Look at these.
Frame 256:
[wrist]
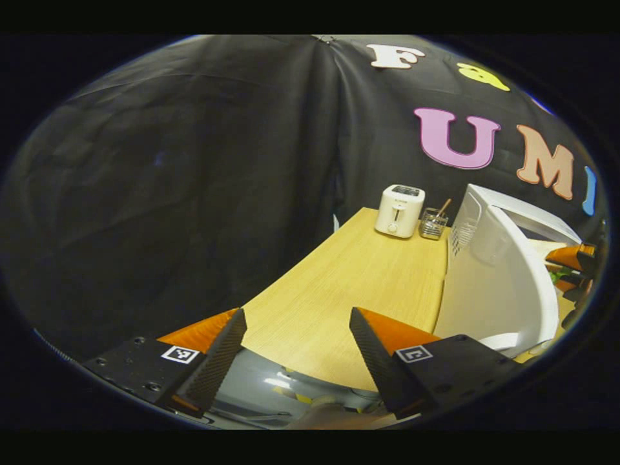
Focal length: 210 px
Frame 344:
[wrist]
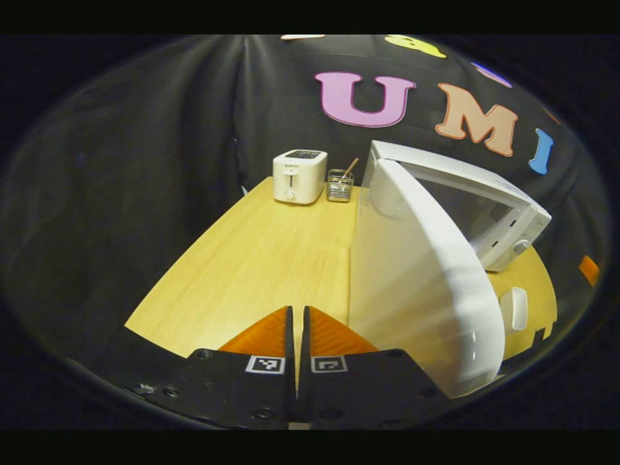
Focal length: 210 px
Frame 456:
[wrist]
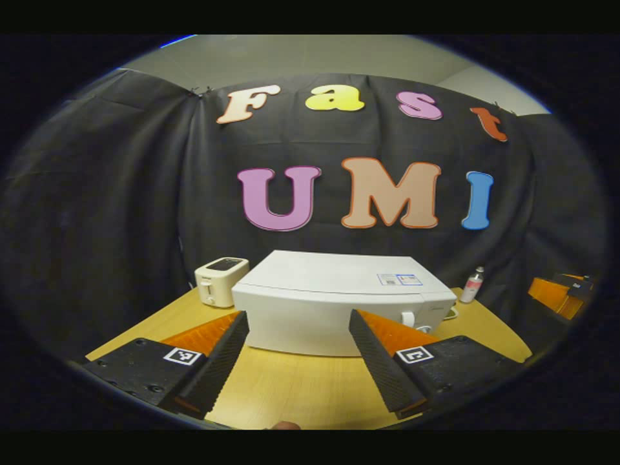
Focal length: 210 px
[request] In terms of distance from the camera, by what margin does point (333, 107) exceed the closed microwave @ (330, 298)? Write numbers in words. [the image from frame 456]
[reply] Three hundred forty-three millimetres.
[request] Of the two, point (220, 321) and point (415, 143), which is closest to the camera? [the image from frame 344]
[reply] Point (220, 321).
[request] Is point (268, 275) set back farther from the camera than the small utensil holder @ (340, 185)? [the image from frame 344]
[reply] No.
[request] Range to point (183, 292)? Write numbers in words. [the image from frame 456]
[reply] Eight hundred five millimetres.
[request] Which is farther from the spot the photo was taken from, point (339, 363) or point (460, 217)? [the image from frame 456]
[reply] Point (460, 217).
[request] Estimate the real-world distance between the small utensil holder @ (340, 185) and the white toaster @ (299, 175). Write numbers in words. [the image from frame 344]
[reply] One hundred fifty-two millimetres.
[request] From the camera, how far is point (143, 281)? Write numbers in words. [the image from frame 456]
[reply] Five hundred sixty-eight millimetres.
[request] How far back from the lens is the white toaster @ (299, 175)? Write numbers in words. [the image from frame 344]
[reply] Five hundred four millimetres.
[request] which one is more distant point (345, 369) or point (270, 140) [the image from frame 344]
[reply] Point (270, 140).
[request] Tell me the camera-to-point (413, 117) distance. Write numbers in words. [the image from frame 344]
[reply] Five hundred two millimetres.
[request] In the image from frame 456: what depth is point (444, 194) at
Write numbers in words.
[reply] Six hundred nine millimetres.
